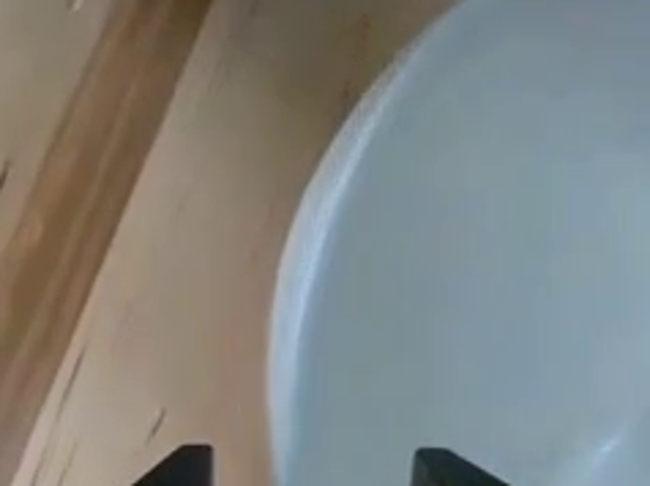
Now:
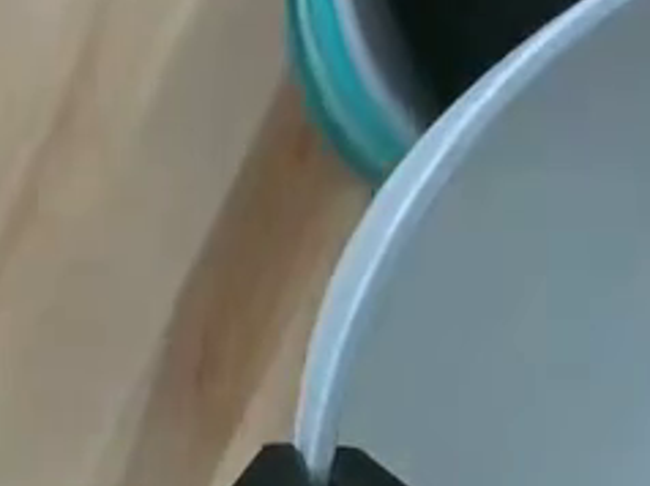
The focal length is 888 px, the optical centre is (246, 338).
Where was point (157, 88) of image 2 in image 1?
out of view
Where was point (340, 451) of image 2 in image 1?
on the gripper
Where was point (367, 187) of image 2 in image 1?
out of view
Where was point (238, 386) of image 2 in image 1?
out of view
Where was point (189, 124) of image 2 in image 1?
out of view
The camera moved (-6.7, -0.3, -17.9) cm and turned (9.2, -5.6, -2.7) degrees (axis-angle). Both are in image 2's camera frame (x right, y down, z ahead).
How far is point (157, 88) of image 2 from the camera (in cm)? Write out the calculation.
Match in image 1: out of view, so can't triangulate
Depth ≈ 34.0 cm
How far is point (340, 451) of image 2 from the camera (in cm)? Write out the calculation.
Match in image 1: it moves with the camera, so can't triangulate
Depth ≈ 10.2 cm
